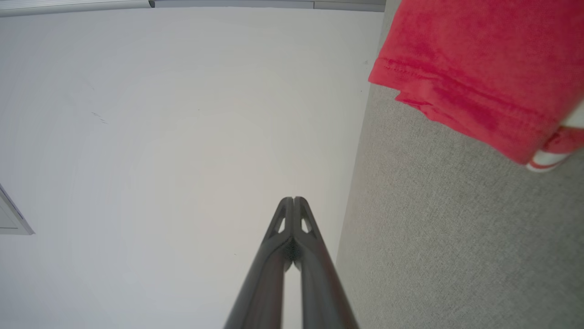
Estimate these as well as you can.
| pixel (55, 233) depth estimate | 25 in |
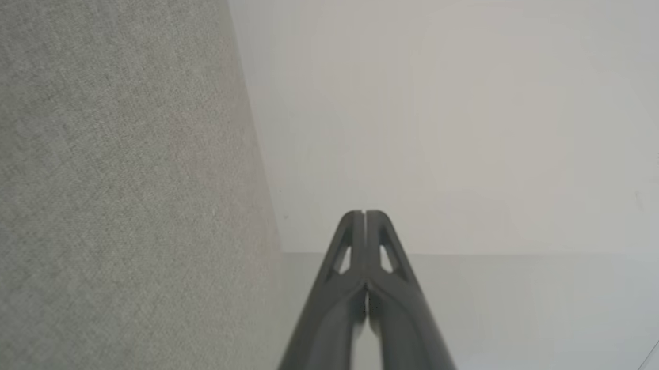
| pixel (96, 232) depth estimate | 7 in |
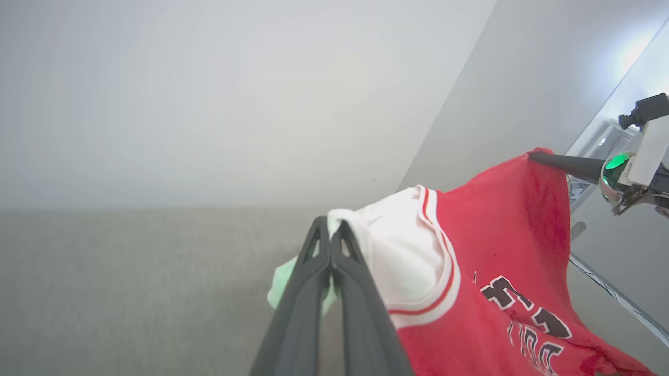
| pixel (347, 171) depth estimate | 24 in |
